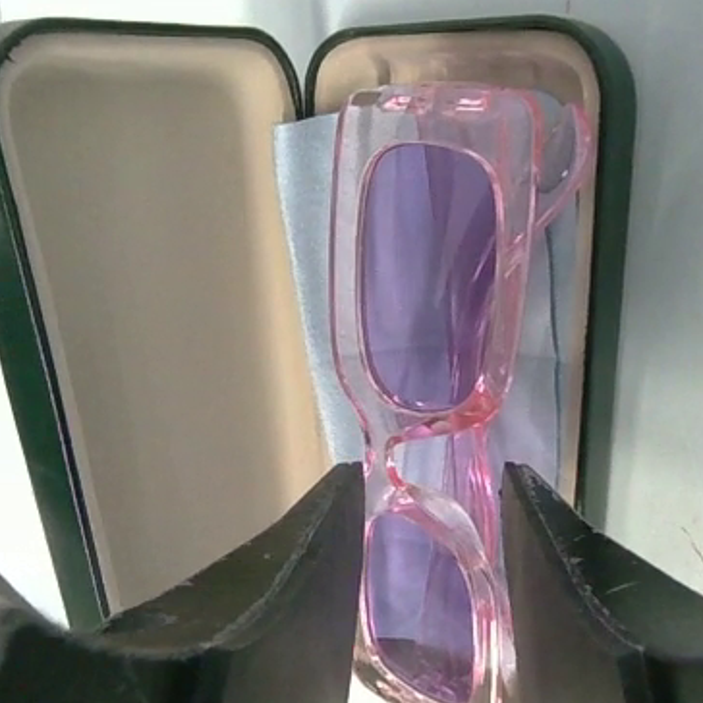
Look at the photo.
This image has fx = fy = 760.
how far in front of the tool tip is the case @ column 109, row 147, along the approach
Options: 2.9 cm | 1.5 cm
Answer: 2.9 cm
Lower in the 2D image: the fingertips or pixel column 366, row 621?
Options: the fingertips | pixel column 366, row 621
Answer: pixel column 366, row 621
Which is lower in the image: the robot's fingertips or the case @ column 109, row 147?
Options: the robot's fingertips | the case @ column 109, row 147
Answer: the robot's fingertips
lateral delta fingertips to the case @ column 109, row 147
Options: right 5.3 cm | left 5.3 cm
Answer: left 5.3 cm
